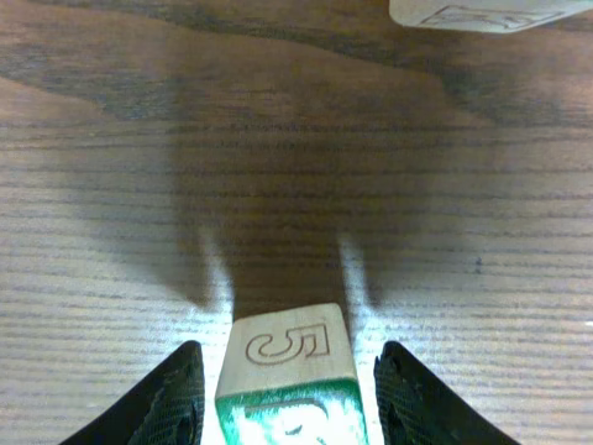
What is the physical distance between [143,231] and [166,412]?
0.047 m

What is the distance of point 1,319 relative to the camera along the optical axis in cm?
10.8

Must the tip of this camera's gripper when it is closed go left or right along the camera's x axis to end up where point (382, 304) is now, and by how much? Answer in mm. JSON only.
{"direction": "right", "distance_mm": 26}

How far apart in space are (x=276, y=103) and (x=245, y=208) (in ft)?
0.086

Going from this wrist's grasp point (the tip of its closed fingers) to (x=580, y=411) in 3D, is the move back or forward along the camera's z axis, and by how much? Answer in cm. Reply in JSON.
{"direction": "forward", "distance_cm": 2.5}

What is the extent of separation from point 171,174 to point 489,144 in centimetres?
7.7

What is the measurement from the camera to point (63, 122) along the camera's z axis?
3.65 inches

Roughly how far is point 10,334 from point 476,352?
0.429ft

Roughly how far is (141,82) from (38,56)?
0.92 inches

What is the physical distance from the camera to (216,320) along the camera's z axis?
0.358ft

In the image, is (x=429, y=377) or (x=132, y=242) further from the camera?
(x=132, y=242)

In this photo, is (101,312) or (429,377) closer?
(429,377)

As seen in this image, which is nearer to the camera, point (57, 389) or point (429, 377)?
point (429, 377)

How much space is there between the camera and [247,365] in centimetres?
9.0

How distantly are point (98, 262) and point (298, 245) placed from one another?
0.172ft

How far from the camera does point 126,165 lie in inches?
3.78

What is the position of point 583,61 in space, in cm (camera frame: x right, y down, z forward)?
(6.5, -3.6, 9.1)

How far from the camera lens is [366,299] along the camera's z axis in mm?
108

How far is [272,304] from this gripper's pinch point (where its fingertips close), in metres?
0.018

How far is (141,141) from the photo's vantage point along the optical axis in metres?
0.094

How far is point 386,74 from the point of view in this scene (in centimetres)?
9.1

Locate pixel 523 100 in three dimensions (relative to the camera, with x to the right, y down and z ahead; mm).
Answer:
(52, -28, 94)

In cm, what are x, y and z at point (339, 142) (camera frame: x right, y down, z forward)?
(1.0, -1.9, 9.6)

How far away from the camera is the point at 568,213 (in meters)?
0.102

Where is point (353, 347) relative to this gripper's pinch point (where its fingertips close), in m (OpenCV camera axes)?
(0.019, 0.001, 0.017)
